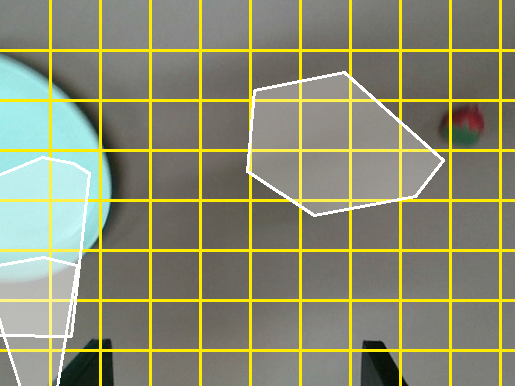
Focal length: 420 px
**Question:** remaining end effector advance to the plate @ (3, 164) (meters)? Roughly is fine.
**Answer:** 0.19 m

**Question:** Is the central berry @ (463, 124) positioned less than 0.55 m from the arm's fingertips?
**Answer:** yes

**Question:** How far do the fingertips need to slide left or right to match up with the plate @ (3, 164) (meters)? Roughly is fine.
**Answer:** 0.21 m to the left

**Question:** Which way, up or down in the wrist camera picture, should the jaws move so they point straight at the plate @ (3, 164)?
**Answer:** up

